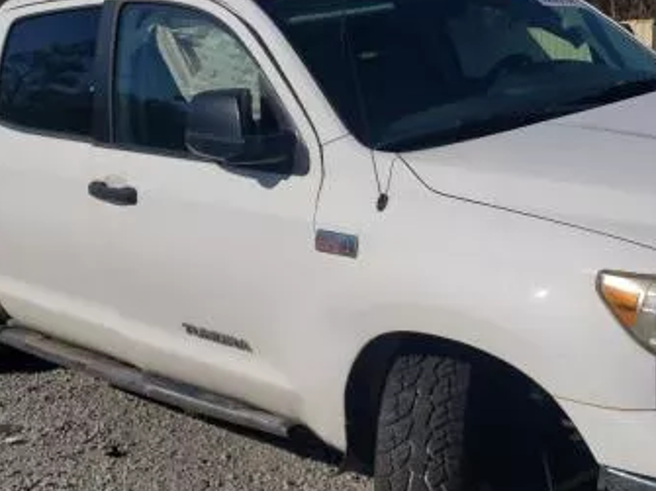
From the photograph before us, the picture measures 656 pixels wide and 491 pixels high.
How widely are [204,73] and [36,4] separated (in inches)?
52.3

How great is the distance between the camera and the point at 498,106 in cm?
360

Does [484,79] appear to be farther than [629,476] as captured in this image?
Yes

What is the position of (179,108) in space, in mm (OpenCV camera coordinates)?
(-510, -470, 3990)

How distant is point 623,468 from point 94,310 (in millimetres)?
2371

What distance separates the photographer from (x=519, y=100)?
3651 mm

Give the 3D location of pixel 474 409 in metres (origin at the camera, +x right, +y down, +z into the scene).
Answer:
(0.39, 0.44, 2.99)

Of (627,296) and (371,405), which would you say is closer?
(627,296)

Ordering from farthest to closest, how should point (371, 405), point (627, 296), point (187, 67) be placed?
1. point (187, 67)
2. point (371, 405)
3. point (627, 296)

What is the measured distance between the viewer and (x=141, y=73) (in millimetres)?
4195

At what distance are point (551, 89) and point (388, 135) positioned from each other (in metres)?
0.73

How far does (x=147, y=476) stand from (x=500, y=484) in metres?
1.81

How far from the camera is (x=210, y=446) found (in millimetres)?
4675

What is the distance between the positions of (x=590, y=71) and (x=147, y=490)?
7.44ft

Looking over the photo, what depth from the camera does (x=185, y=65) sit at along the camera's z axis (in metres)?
4.05

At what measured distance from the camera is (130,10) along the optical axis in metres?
4.28

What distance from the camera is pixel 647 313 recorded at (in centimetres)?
256

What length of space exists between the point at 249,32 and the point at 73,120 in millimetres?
1064

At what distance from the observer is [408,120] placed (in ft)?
11.4

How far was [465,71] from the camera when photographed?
3.76m

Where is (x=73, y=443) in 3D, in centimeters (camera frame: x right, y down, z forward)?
(-108, 85, 485)

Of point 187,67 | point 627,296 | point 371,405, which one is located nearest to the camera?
point 627,296

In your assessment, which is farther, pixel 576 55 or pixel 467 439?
pixel 576 55
